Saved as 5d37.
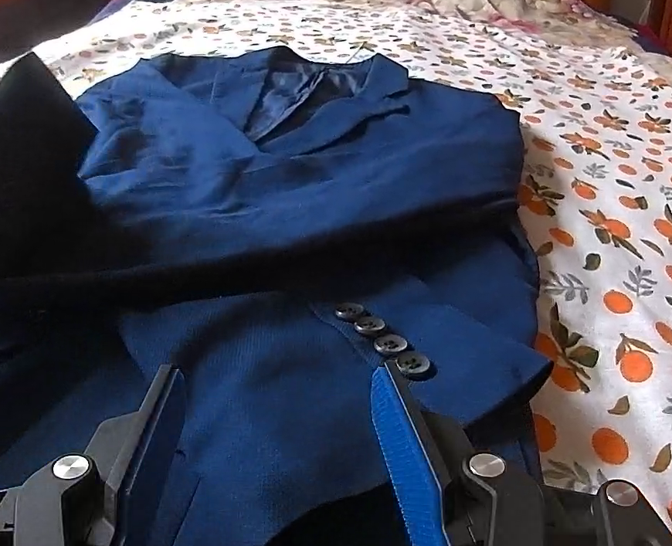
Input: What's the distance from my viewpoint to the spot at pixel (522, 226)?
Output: Somewhere near 11.5 in.
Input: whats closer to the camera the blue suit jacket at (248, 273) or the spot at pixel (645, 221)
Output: The blue suit jacket at (248, 273) is in front.
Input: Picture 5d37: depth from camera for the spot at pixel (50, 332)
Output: It's roughly 7.4 in from the lens.
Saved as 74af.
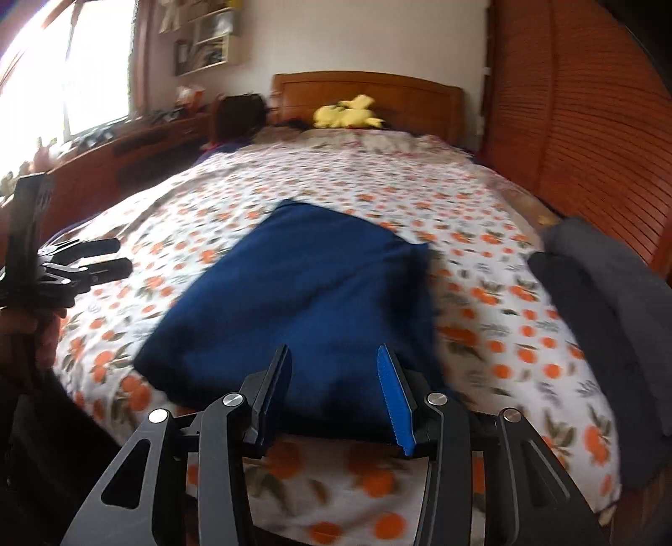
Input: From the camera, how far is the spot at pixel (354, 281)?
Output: Close to 8.6 in.
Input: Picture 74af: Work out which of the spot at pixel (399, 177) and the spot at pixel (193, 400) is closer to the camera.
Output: The spot at pixel (193, 400).
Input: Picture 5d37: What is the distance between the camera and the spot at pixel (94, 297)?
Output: That's 7.8 in.
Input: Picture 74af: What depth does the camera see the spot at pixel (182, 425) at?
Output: Estimated at 2.6 in.
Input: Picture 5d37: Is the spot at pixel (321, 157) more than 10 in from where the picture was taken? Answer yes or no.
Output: Yes.
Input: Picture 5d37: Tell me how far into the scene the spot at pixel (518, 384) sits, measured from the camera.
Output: Estimated at 6.7 in.
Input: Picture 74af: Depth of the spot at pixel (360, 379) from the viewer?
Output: I'd say 5.9 in.
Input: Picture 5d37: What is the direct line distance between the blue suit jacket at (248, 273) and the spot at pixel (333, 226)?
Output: Best guess: 2.0 in.
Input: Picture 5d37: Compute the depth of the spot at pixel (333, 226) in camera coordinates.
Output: Roughly 9.5 in from the viewpoint.
